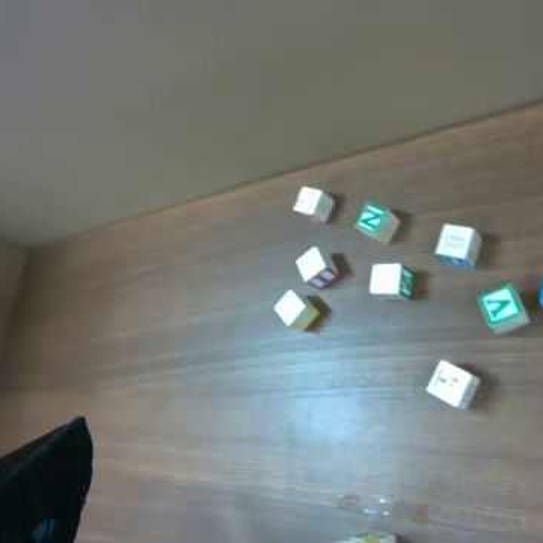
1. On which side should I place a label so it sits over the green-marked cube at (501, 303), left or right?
right
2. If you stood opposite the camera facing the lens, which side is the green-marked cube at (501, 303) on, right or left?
left
